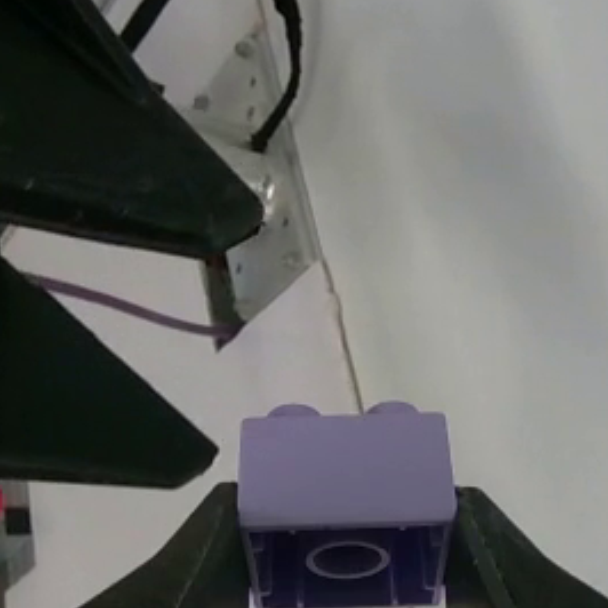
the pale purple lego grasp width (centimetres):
3.2
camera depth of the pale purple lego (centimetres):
13.4
